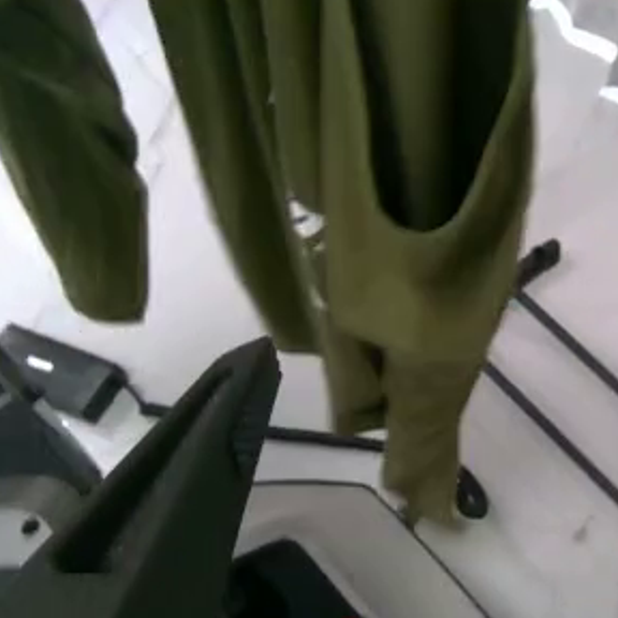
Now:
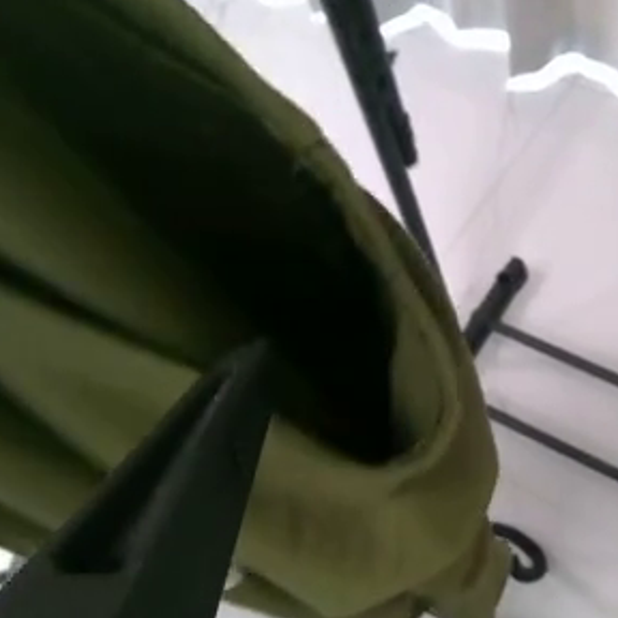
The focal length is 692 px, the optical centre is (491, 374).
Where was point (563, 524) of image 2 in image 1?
[513, 482]
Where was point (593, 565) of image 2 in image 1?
[528, 528]
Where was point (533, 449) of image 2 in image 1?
[510, 408]
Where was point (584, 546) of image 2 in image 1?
[526, 508]
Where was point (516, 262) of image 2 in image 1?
[553, 243]
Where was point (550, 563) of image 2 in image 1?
[490, 510]
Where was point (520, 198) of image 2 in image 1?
[577, 192]
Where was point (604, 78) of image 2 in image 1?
out of view
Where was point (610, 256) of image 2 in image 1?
out of view
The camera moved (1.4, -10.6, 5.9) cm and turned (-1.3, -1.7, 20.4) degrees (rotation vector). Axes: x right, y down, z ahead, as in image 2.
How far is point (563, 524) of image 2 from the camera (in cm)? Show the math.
Same point in image 1: (513, 482)
Lens distortion: small
Without the rotation = (513, 482) rotated by (1.3, 1.7, -20.4) degrees = (567, 448)
Parallax in y = 448 - 524 = -76 px
Pixels from centre = 448 - 374 = 74 px
Depth = (focal length × move down - pixels from centre × move ahead) / parallax = (692 × (-10.6) - 74 × 5.9) / (-76) = (-7335.2 - 436.6) / (-76) = -7771.8 / (-76) = 102.3 cm
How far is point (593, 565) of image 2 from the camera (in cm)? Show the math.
Same point in image 1: (528, 528)
Lens distortion: small
Without the rotation = (528, 528) rotated by (1.3, 1.7, -20.4) degrees = (597, 486)
Parallax in y = 486 - 565 = -79 px
Pixels from centre = 486 - 374 = 112 px
Depth = (focal length × move down - pixels from centre × move ahead) / parallax = (692 × (-10.6) - 112 × 5.9) / (-79) = (-7335.2 - 660.8) / (-79) = -7996 / (-79) = 101.2 cm
